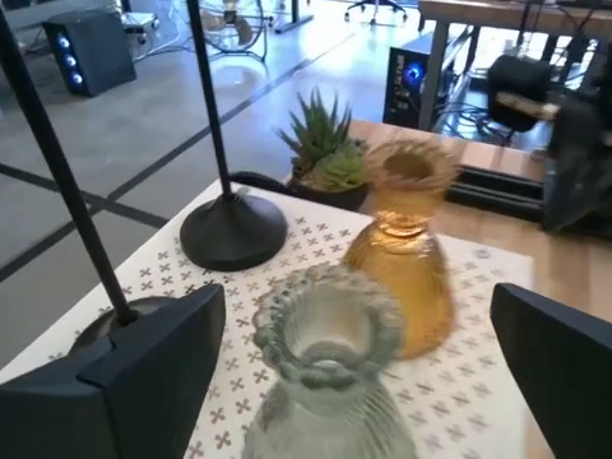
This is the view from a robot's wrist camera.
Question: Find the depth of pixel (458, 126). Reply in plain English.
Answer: The picture puts pixel (458, 126) at a depth of 2.41 metres.

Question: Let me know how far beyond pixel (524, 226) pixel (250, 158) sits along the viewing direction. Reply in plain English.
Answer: Taking pixel (524, 226) as the reference, pixel (250, 158) is farther away by 1.77 metres.

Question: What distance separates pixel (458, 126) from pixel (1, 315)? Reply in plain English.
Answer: The direct distance between pixel (458, 126) and pixel (1, 315) works out to 2.37 metres.

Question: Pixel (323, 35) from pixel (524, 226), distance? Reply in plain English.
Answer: The vector from pixel (323, 35) to pixel (524, 226) has a length of 3.99 metres.

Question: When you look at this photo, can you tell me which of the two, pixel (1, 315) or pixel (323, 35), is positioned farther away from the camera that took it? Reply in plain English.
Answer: Between pixel (1, 315) and pixel (323, 35), the more distant from the lens is pixel (323, 35).

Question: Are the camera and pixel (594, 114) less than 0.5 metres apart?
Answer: Yes.

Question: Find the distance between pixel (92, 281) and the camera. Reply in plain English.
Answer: Along the camera's viewing axis, pixel (92, 281) is 1.62 metres out.

